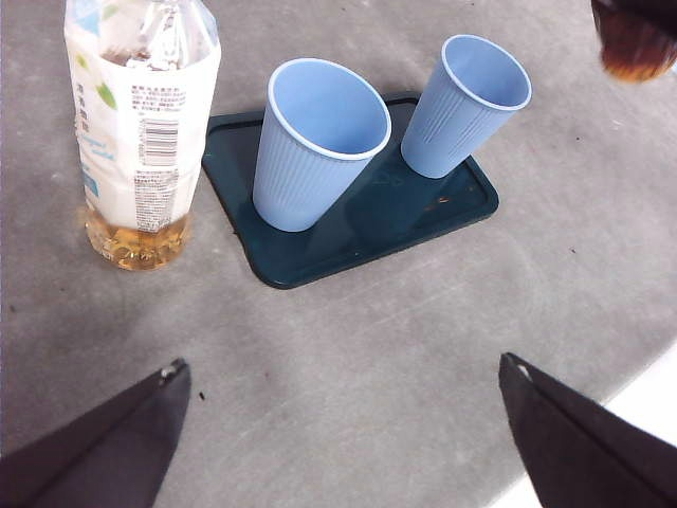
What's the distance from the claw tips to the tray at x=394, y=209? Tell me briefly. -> Around 317 millimeters, I'd say.
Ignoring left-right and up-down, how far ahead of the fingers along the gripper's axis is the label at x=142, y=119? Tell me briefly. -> Estimated 111 millimeters.
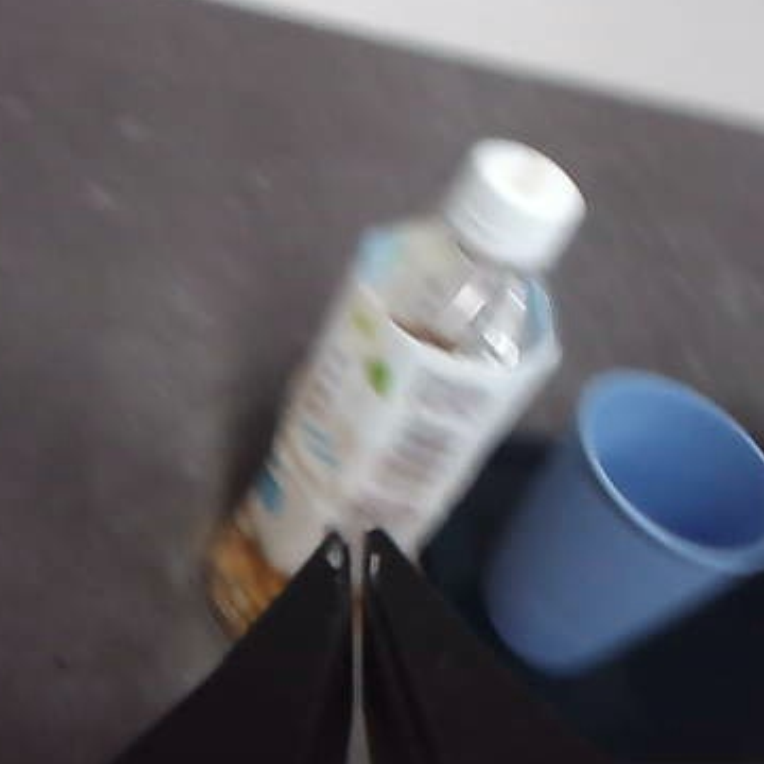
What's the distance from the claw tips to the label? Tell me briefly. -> Around 144 millimeters, I'd say.
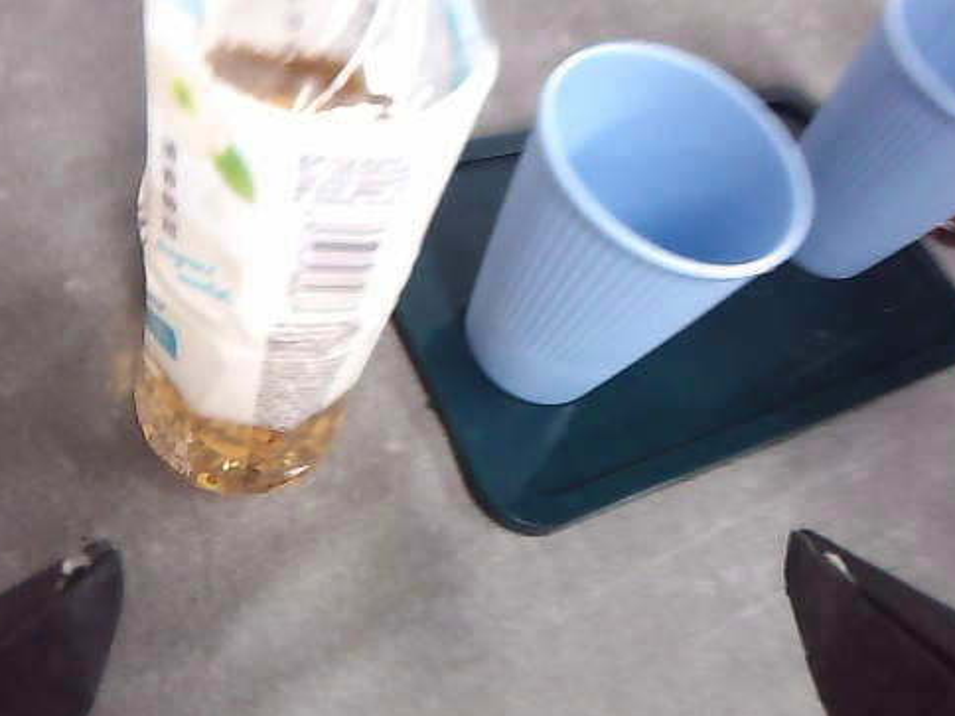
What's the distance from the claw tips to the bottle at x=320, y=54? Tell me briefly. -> Around 84 millimeters, I'd say.
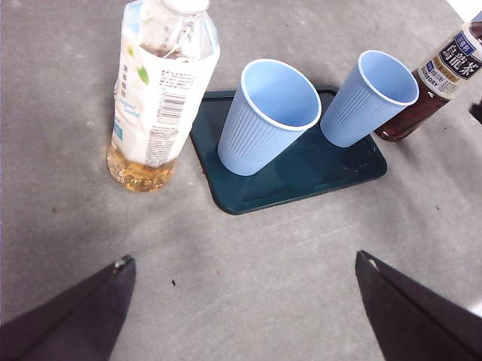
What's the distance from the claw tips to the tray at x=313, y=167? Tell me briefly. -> Around 325 millimeters, I'd say.
